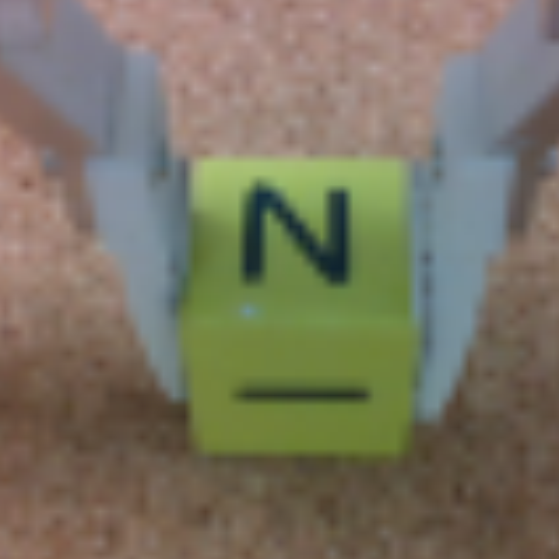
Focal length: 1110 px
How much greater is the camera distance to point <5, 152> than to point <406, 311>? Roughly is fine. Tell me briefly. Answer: Around 0.07m deeper.
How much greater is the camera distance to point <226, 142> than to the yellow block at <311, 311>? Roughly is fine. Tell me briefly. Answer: Around 0.07m deeper.
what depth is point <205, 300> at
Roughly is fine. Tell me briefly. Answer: Its depth is about 0.17m.
